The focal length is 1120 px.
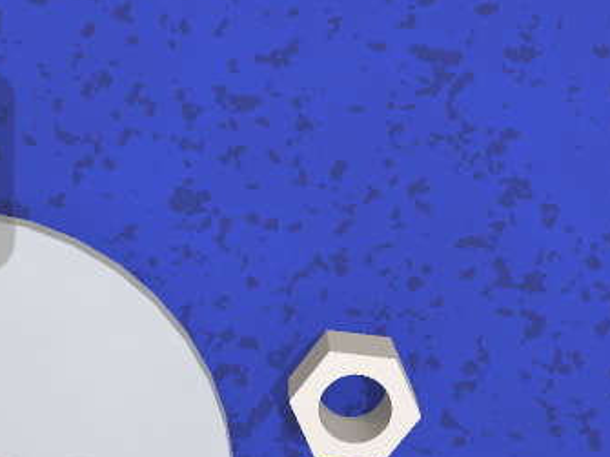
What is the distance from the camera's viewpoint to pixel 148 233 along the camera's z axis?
0.193 m

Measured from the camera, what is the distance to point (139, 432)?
0.650ft

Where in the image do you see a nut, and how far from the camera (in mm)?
[361, 430], 197 mm

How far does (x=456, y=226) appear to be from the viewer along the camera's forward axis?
193 millimetres

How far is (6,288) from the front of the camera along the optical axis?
19.1cm

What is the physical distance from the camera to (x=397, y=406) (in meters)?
0.191

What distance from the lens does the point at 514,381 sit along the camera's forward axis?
20.1 centimetres

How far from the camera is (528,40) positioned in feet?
0.608

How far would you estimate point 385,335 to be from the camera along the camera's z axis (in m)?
0.199
